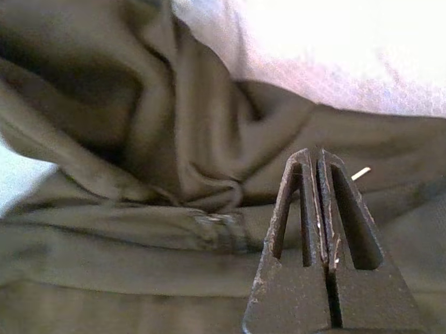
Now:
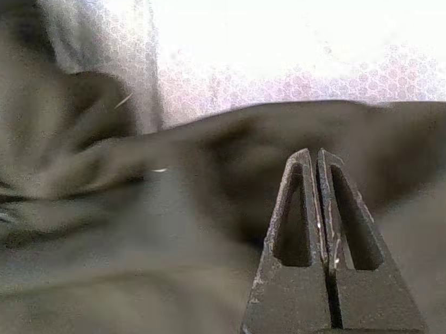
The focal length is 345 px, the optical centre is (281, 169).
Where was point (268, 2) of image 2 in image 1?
[345, 37]
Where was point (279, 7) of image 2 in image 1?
[354, 41]
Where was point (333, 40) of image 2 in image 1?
[401, 71]
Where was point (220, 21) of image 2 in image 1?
[301, 51]
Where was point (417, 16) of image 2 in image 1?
out of view
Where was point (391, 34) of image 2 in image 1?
out of view
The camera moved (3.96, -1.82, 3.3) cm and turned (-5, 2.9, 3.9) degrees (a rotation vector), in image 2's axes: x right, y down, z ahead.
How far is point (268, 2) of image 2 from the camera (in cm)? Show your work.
In image 1: (345, 37)
Lens distortion: small
With the camera's turn undone = (345, 37) rotated by (5, -2.9, -3.9) degrees = (319, -1)
Parallax in x = 319 − 268 = 51 px
Pixels from centre = 319 − 281 = 38 px
Depth = (focal length × move right − pixels from centre × move ahead) ÷ parallax = (345 × 3.96 − 38 × 3.3) ÷ 51 = (1366.2 − 125.4) ÷ 51 = 1240.8 ÷ 51 = 24.3 cm
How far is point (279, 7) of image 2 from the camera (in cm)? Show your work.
In image 1: (354, 41)
Lens distortion: small
With the camera's turn undone = (354, 41) rotated by (5, -2.9, -3.9) degrees = (328, 3)
Parallax in x = 328 − 279 = 49 px
Pixels from centre = 328 − 281 = 47 px
Depth = (focal length × move right − pixels from centre × move ahead) ÷ parallax = (345 × 3.96 − 47 × 3.3) ÷ 49 = (1366.2 − 155.1) ÷ 49 = 1211.1 ÷ 49 = 24.7 cm
